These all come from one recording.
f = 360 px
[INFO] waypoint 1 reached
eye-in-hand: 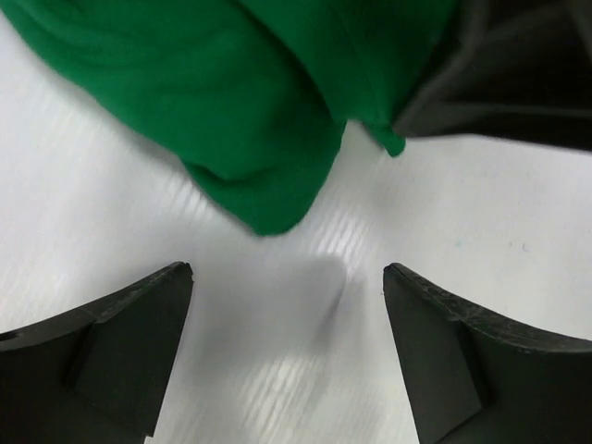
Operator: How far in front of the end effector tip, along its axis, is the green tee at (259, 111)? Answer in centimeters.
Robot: Approx. 3.0 cm.
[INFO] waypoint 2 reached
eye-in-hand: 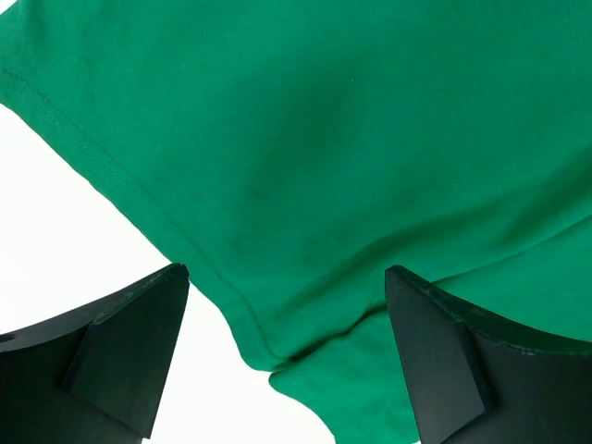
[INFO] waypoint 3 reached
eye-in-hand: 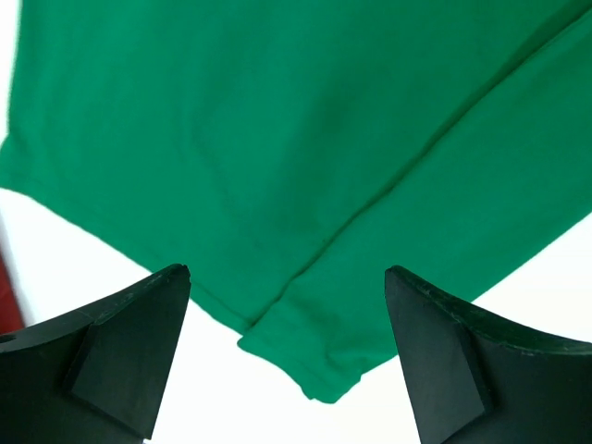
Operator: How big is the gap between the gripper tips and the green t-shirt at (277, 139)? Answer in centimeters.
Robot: Approx. 9.8 cm.
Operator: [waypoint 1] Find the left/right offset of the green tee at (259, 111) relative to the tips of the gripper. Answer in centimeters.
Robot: Left: 0.8 cm.
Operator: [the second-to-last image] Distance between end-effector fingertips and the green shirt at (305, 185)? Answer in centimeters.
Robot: Approx. 5.1 cm.
